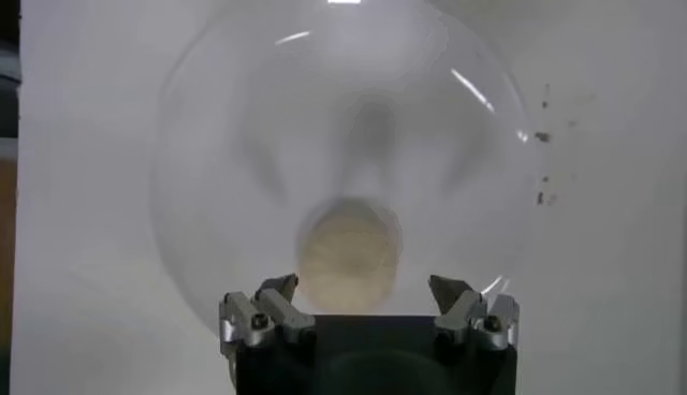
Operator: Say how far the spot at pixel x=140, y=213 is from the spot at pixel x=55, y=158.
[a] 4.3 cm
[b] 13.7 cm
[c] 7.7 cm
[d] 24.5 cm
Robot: c
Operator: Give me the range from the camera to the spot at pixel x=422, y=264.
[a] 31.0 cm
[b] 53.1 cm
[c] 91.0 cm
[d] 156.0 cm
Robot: a
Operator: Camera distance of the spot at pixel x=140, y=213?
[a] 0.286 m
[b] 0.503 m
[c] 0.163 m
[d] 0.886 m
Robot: a
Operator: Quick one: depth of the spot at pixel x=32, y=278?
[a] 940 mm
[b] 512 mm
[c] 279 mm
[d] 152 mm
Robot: c
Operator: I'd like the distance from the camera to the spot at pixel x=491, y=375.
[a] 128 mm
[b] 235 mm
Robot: a
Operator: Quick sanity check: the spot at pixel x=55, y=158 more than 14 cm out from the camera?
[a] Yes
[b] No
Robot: a
